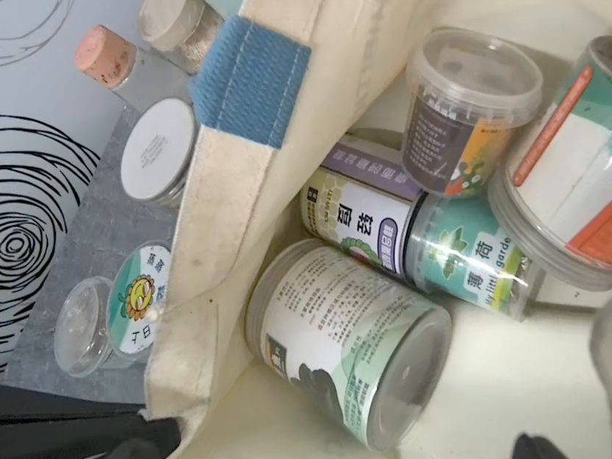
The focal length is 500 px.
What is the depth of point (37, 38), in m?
0.614
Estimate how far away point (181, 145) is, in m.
0.377
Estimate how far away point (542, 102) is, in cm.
24.8
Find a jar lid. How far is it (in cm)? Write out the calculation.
Position in the image: (158, 150)
Edges: (140, 200), (178, 98)
Size in pixels = √((178 − 140)² + (200 − 98)²) = 109 px
Physical size ≈ 8.1 cm
Depth = focal length × physical size ÷ size in pixels = 500 × 8.1 ÷ 109 = 37.2 cm
